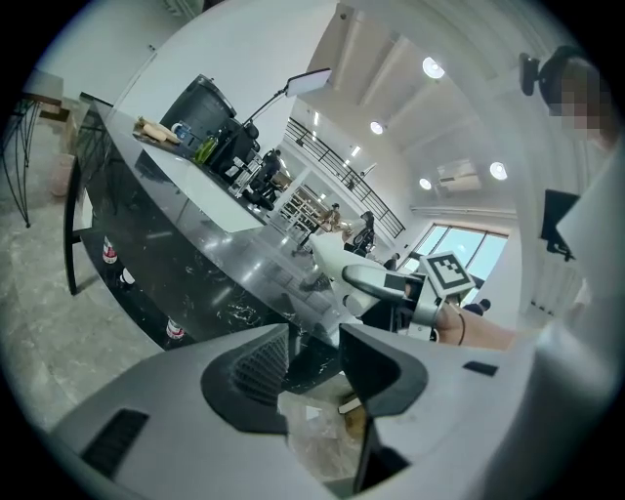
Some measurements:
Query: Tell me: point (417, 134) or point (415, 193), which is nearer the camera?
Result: point (417, 134)
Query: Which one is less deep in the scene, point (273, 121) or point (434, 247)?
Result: point (273, 121)
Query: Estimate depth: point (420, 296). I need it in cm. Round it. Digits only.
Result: 17
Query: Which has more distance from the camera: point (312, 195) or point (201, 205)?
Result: point (312, 195)
